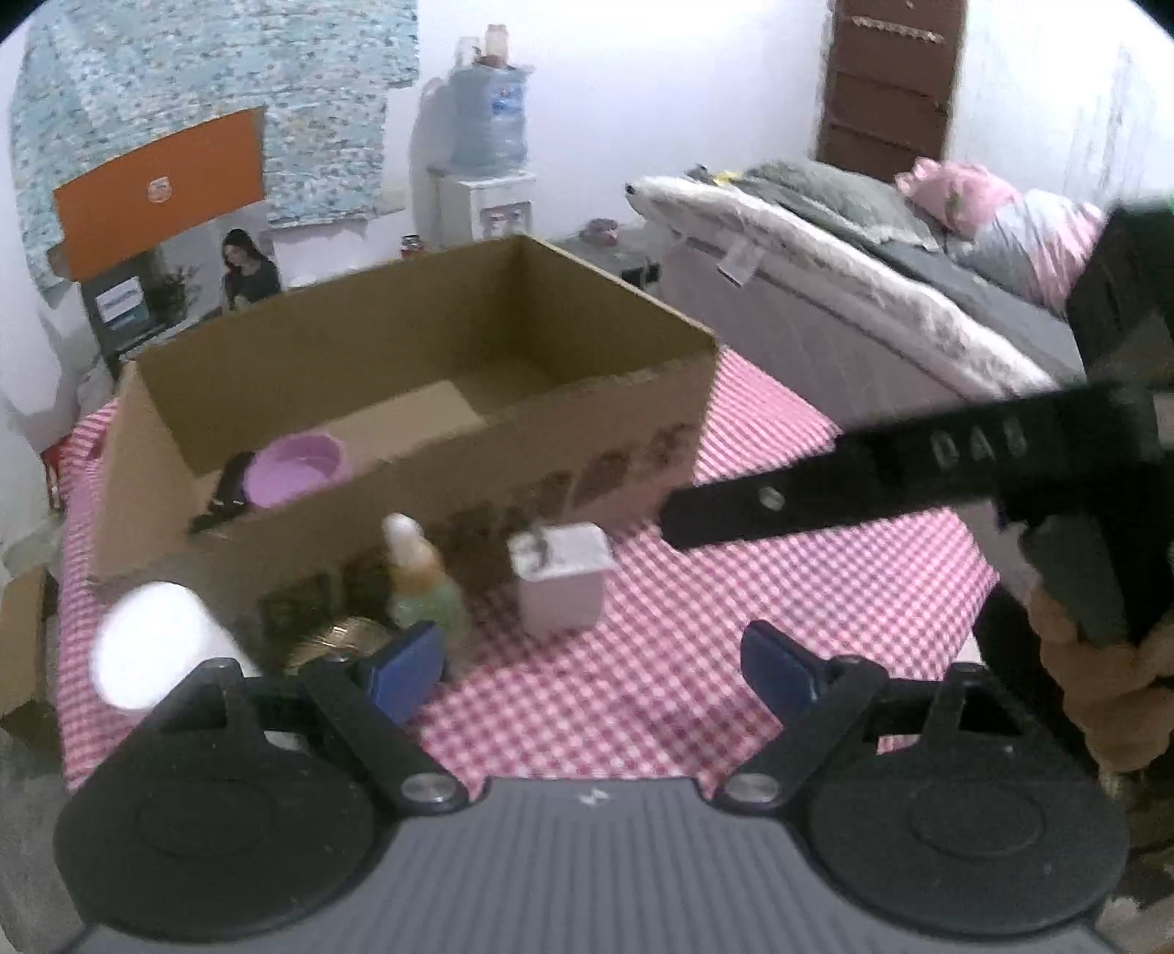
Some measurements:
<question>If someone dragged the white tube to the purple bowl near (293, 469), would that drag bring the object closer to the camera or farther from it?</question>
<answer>farther</answer>
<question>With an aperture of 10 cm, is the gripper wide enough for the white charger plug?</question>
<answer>yep</answer>
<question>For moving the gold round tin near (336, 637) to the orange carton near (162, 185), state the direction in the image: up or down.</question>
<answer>up</answer>
